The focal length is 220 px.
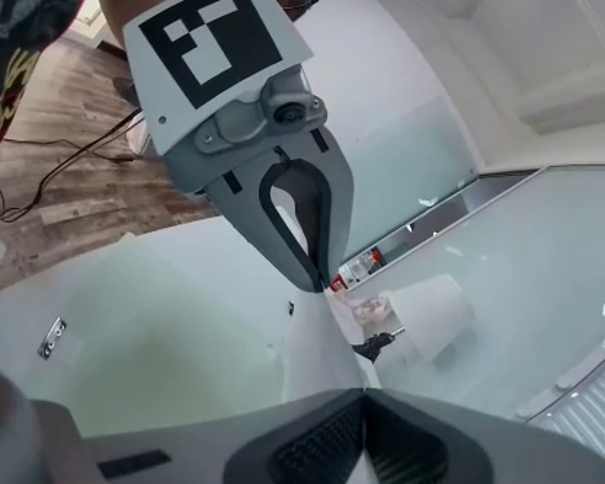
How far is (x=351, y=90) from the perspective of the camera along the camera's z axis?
165.4 cm

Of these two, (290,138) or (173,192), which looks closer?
(290,138)

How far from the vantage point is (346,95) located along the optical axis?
166.6 centimetres

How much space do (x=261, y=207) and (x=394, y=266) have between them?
1.11 metres

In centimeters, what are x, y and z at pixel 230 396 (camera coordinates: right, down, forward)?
(-8.8, 16.4, 21.2)

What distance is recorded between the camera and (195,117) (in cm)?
11.1

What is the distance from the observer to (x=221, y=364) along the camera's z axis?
234 mm

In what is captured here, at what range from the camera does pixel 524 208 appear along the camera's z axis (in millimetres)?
703

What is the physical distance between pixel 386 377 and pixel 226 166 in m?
0.65

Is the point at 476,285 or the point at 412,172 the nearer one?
the point at 476,285

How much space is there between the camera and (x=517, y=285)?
44.3 cm

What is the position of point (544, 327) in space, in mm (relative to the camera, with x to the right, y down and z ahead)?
(535, 172, 285)

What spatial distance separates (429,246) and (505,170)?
973 mm

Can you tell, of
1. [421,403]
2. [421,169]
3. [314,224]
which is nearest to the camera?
[421,403]

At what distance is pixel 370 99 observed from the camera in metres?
1.64

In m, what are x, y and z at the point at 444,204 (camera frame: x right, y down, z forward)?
(1.177, -0.367, 1.654)

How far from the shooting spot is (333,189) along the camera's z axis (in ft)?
0.51

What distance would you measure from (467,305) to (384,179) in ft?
5.07

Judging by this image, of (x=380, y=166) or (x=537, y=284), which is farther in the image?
(x=380, y=166)

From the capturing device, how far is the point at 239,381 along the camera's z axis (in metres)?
0.23

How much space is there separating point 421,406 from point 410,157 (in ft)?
6.40

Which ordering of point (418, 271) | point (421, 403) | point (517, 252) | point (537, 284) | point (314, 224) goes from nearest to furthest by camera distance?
1. point (421, 403)
2. point (314, 224)
3. point (537, 284)
4. point (517, 252)
5. point (418, 271)

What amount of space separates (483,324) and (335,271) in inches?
22.01
